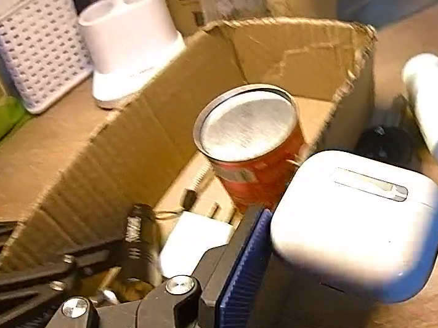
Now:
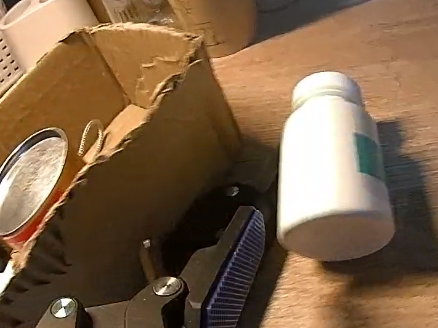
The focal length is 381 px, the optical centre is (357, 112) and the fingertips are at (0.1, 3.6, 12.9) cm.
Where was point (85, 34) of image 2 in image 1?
[225, 28]
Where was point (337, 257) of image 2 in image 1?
out of view
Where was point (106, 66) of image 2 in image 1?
[235, 56]
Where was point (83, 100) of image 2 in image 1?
[216, 81]
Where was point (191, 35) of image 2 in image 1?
[359, 24]
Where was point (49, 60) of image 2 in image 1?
[195, 46]
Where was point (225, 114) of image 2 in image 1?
[372, 82]
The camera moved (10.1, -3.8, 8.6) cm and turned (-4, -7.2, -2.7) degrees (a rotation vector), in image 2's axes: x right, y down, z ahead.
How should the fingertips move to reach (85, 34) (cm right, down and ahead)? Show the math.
In image 1: (225, 28)
Lens distortion: too large to triangulate
Depth by eye: about 18.4 cm
Right of the camera: about -16.5 cm
Down from the camera: about -4.7 cm
From the fingertips = (right, down, depth) - fingertips = (-16.5, -4.7, 18.4) - (0.1, 3.6, 12.9) = (-16.6, -8.3, 5.5) cm
Between the fingers? no
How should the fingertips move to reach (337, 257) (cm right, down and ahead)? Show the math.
In image 1: out of view, so can't triangulate
Depth by eye: about 13.9 cm
Right of the camera: about -0.8 cm
Down from the camera: about 5.6 cm
From the fingertips = (right, down, depth) - fingertips = (-0.8, 5.6, 13.9) - (0.1, 3.6, 12.9) = (-0.9, 2.0, 1.0) cm
Between the fingers? no
